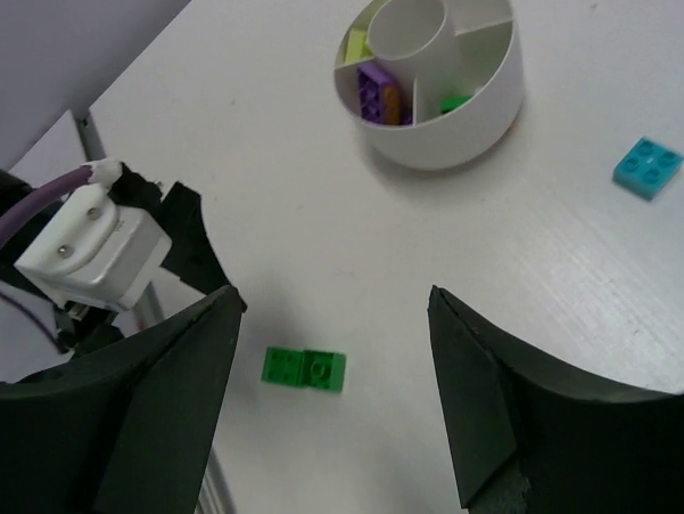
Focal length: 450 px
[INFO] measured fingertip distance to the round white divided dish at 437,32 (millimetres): 274
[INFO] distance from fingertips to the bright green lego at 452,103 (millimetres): 245
